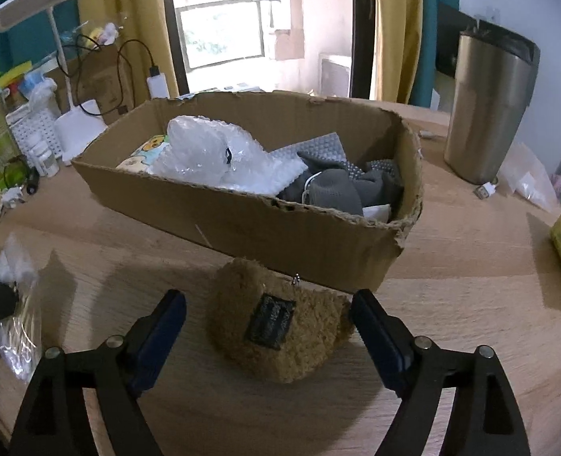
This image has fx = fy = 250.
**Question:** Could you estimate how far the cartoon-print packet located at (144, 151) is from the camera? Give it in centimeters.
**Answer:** 21.4

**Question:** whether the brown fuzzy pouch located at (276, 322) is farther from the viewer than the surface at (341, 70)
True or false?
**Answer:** False.

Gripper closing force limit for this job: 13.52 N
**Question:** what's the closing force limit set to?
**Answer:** The gripper closing force limit is 13.52 N.

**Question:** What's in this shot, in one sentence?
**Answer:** A black two-fingered gripper is positioned around a fuzzy brown item on a wooden table, in front of an open cardboard box holding plastic and grey fabric items.

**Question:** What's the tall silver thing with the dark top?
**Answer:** It looks like a stainless steel tumbler with a dark lid.

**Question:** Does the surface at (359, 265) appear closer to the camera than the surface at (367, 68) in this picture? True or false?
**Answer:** True.

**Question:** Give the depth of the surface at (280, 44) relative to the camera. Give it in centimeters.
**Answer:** 184.4

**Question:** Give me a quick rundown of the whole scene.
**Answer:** A wooden tabletop holds a fuzzy brown item between two black gripper fingers, with an open cardboard box of plastic and dark fabric just behind it. A metal tumbler stands at the right and assorted clutter with cables sits at the left. Behind the table there's a bright window with yellow and teal curtains.

